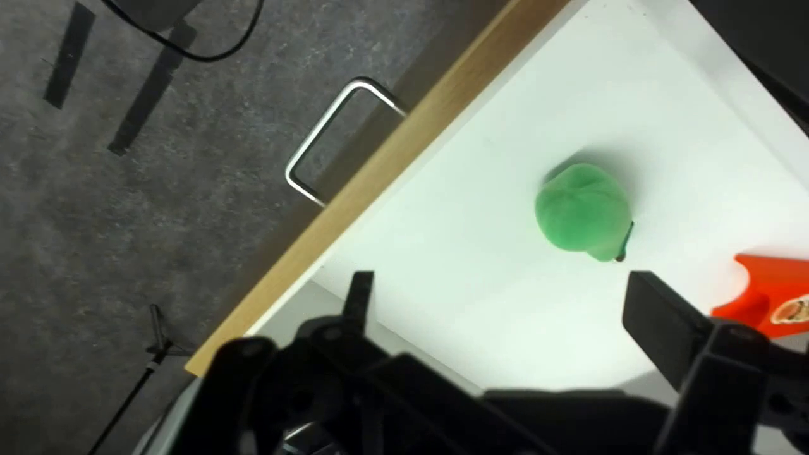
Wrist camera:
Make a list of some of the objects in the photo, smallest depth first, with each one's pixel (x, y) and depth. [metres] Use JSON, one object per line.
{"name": "green toy pear", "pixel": [583, 208], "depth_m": 0.329}
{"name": "white wooden drawer", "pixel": [711, 167], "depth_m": 0.352}
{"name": "orange plastic package", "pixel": [775, 301], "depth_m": 0.398}
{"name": "black tripod stand", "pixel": [163, 347], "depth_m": 1.762}

